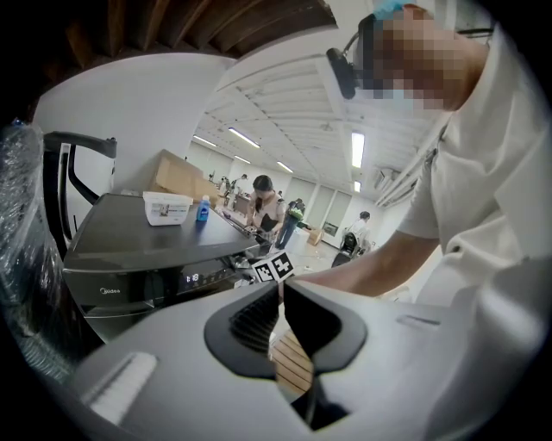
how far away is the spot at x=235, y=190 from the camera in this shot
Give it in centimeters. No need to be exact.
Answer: 452
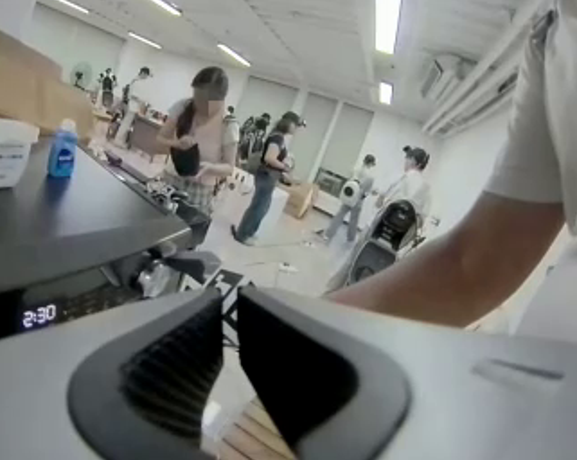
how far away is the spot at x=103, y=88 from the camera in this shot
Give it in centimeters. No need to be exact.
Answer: 338
